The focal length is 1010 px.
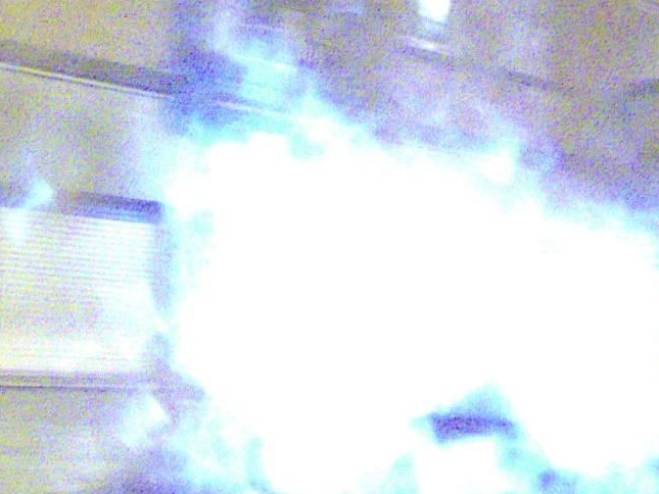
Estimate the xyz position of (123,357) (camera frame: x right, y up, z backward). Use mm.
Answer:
(-1968, -1005, -9354)

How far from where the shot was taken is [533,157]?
12.4 m

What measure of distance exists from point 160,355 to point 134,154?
1.81 m

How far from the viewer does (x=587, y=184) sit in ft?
42.5

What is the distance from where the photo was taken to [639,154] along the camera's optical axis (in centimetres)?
1260

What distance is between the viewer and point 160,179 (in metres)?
9.48

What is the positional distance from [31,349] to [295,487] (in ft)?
15.4

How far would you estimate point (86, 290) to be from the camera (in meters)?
9.23

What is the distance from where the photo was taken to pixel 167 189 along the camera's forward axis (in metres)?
9.52

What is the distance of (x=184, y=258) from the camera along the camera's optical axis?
31.3 ft

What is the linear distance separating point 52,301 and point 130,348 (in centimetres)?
88

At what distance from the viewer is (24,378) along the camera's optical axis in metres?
8.51

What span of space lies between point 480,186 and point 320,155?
87.9 inches

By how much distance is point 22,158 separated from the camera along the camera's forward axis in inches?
343

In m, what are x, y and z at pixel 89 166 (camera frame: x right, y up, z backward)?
(-2.18, 0.68, -9.08)

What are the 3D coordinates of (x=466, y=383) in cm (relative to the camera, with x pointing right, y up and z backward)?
(166, -164, -1257)

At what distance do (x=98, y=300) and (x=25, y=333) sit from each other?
0.78 m
